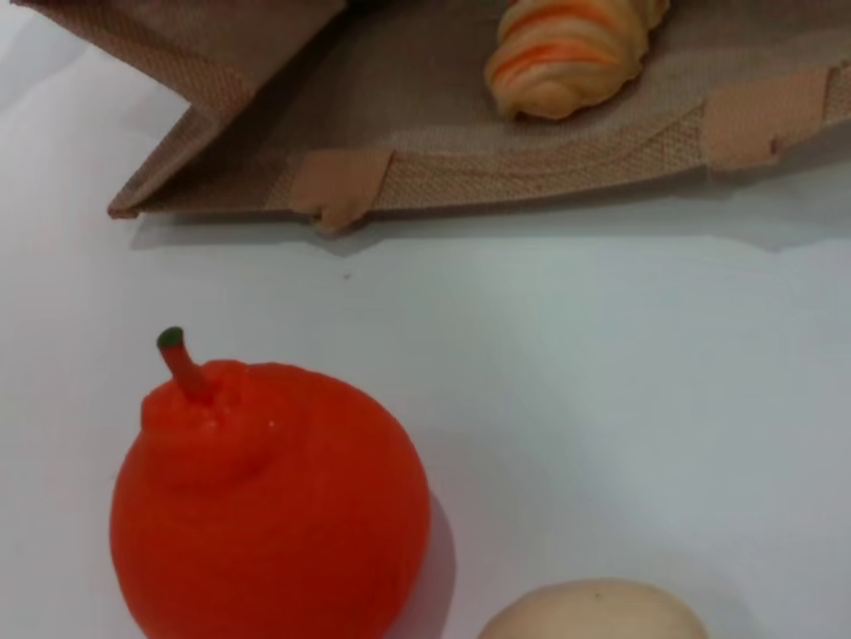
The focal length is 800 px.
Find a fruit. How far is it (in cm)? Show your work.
Pixel: (265, 498)
Edge pixels: (120, 470), (422, 558)
Apparent size = sqrt((422 - 120)^2 + (558 - 470)^2) = 315 px
Real size ≈ 8.7 cm
Distance = focal length * real size / apparent size = 800 * 8.7 / 315 = 22.1 cm
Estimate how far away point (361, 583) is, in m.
0.212
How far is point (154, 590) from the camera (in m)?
0.209
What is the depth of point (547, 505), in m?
0.259
